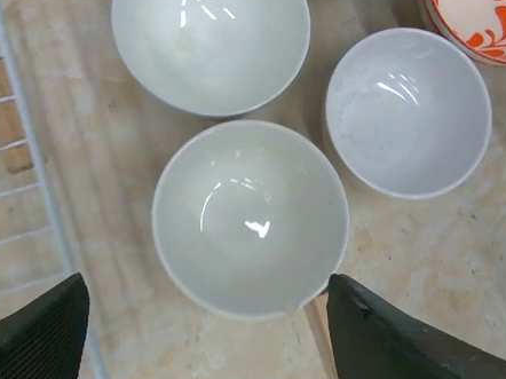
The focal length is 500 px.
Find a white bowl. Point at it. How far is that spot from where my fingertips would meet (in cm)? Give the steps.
Where the fingertips would meet: at (208, 287), depth: about 14.9 cm
White bowl: at (251, 218), depth: about 35.2 cm
Forward = object depth - fingertip depth = 35.2 - 14.9 = 20.3 cm
Right of the fingertips: about 3.0 cm
Down from the fingertips: about -2.3 cm
Distance = sqrt(forward^2 + right^2 + down^2) = sqrt(20.3^2 + 3.0^2 + (-2.3)^2) = 20.6 cm
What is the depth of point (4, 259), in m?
0.335
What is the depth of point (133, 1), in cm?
29.7
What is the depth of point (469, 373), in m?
0.076
